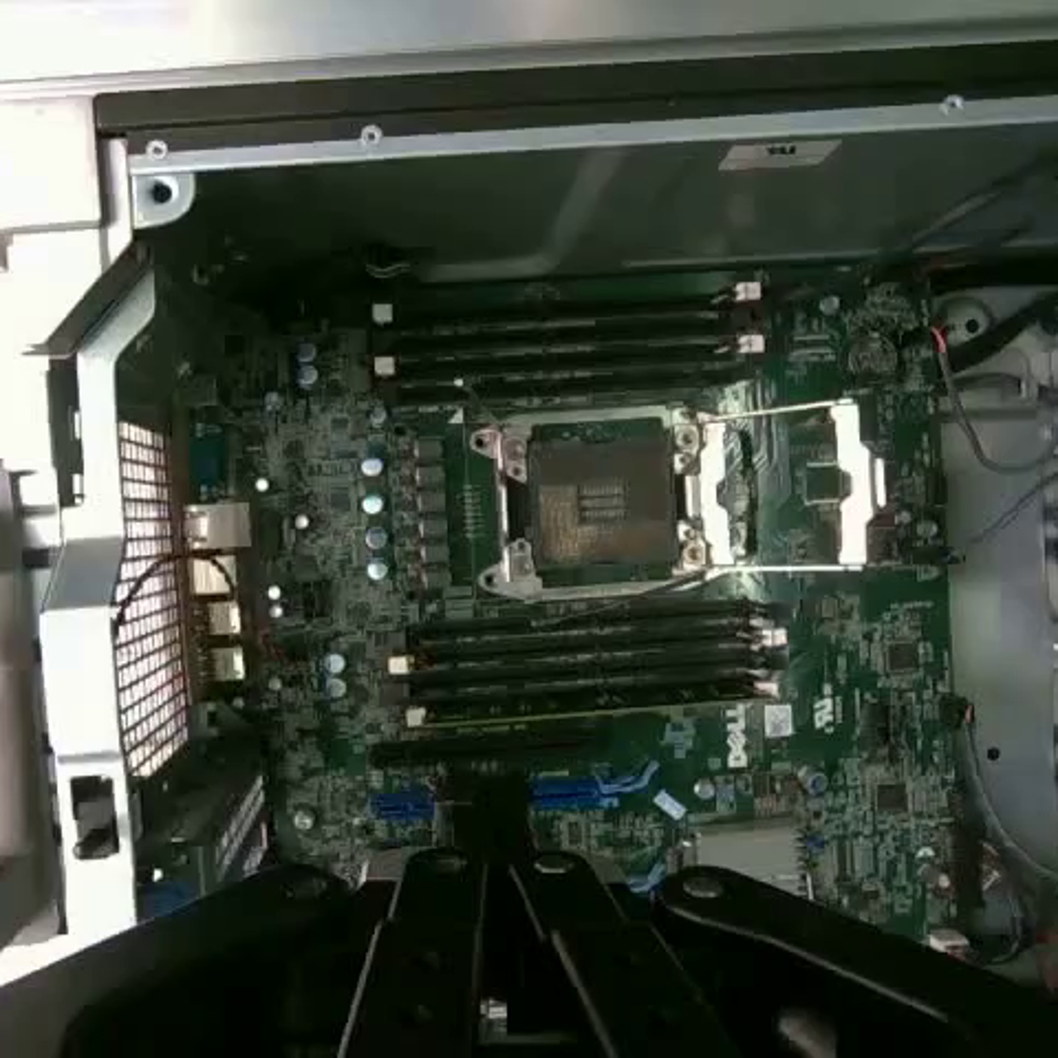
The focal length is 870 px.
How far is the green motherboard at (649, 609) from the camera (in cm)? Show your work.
Real size: about 30.5 cm
Endpoints: (203, 624), (946, 600)
Apparent size = sqrt((946 - 203)^2 + (624 - 600)^2) = 743 px
Depth = focal length * real size / apparent size = 870 * 30.5 / 743 = 35.7 cm
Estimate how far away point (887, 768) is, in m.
0.362
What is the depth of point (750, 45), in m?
0.199
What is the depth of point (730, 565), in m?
0.349
